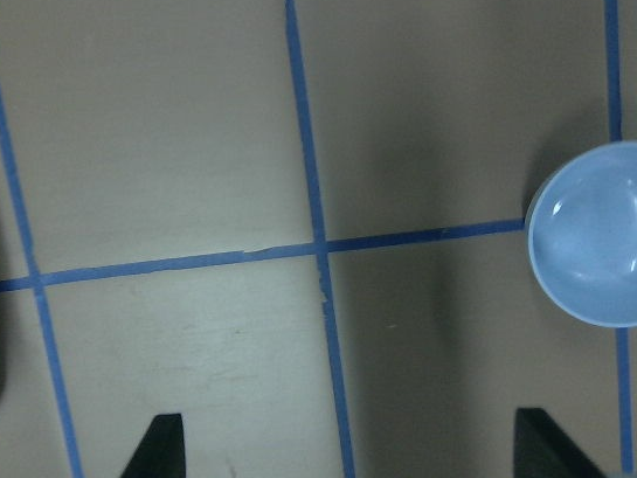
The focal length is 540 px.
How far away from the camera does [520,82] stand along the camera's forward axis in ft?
1.442

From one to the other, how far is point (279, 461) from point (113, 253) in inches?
9.39

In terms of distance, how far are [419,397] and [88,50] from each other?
1.340 feet

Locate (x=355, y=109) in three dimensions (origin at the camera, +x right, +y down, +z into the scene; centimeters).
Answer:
(3.1, -10.7, 44.3)

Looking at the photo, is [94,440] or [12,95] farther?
[94,440]

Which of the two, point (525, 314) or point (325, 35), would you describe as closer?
point (325, 35)

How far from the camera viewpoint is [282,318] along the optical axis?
47.3cm

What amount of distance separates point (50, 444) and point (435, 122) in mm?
446

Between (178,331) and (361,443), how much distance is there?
0.632ft

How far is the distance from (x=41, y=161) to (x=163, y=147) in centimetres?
10.4

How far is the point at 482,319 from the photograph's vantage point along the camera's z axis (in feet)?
1.553

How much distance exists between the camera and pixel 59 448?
0.493 metres

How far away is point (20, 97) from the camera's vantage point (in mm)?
440

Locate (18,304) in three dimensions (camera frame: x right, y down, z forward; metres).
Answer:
(-0.263, 0.057, 0.467)

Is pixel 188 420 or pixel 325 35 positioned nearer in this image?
pixel 325 35

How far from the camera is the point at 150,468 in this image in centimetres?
11.8

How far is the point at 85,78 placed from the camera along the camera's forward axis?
438 millimetres

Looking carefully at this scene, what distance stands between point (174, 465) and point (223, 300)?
1.109 feet

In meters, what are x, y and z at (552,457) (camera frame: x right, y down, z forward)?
(0.053, 0.050, 0.125)

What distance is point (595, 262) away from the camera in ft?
1.503

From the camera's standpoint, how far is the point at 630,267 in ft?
1.480
